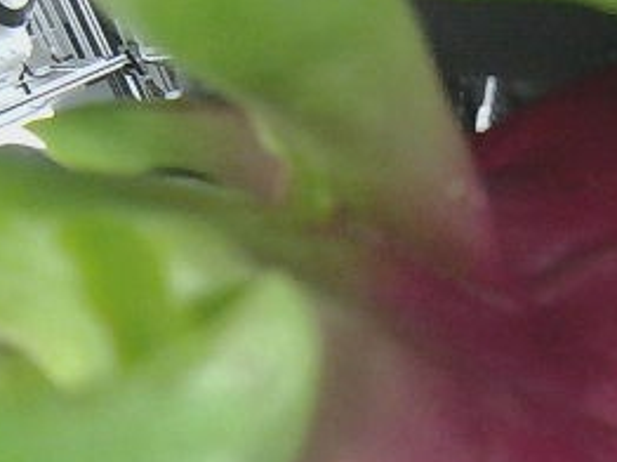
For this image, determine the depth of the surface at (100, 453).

It's roughly 89 mm from the lens.

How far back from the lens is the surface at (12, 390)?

Around 91 mm.

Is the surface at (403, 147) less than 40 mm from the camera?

no

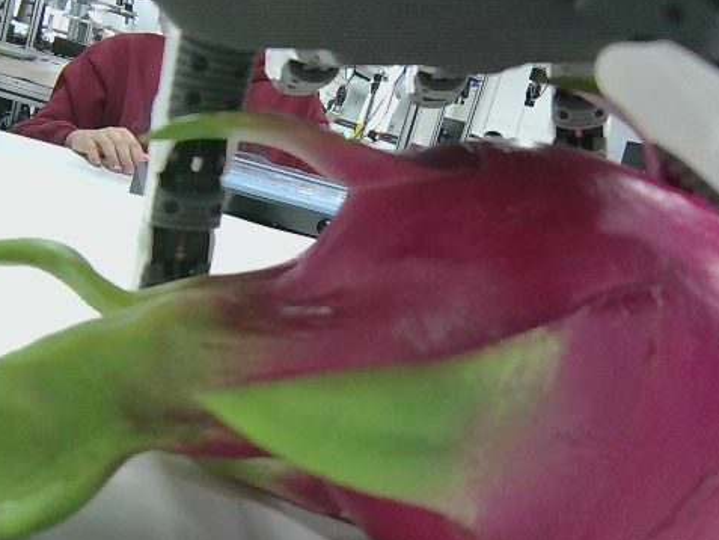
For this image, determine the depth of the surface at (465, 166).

It's roughly 124 mm from the lens.

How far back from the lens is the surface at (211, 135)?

Around 128 mm.

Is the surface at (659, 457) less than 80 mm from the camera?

no

